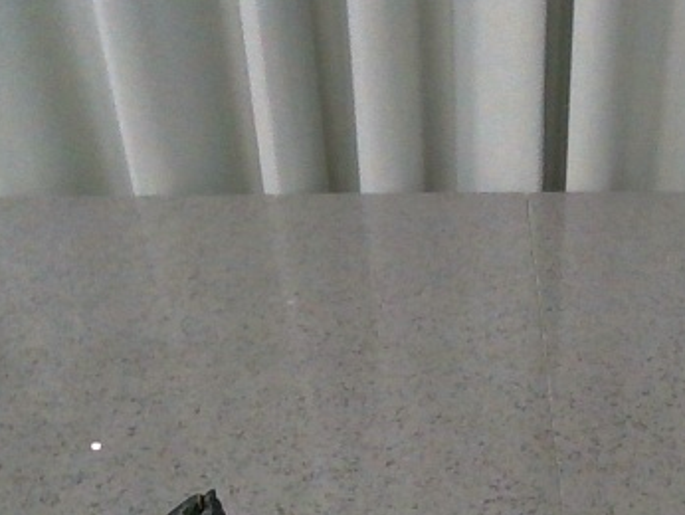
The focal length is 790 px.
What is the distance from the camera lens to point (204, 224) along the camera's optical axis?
0.63 m

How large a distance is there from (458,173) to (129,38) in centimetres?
28.5

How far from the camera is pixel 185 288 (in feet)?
1.76

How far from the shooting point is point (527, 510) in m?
0.32

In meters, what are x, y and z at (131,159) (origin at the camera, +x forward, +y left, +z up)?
(0.702, 0.173, 0.080)

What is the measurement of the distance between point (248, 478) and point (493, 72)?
418 mm

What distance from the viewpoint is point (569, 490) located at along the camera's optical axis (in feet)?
1.06

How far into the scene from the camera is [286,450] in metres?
0.37

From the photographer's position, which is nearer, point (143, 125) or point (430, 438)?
point (430, 438)

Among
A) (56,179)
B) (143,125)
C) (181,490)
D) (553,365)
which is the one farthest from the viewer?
(56,179)

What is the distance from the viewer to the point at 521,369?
0.41 m

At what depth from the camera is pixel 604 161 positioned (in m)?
0.66

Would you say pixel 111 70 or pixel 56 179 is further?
pixel 56 179

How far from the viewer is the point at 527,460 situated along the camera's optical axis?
1.132ft

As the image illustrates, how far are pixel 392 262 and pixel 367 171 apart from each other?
0.547 feet

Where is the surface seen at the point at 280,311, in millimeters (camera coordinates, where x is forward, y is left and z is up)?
(496, 37, -34)

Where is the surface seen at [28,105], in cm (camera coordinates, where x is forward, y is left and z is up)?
(72.1, 26.0, 12.5)

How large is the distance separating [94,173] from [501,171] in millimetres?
369

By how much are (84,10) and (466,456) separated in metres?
0.51

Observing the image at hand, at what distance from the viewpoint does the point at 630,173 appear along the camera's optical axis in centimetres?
67.3

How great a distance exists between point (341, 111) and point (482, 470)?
1.386 ft

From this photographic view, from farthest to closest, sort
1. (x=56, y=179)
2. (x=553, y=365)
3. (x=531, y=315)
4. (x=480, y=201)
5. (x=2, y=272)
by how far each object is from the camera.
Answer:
(x=56, y=179) → (x=480, y=201) → (x=2, y=272) → (x=531, y=315) → (x=553, y=365)

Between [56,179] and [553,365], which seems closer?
[553,365]
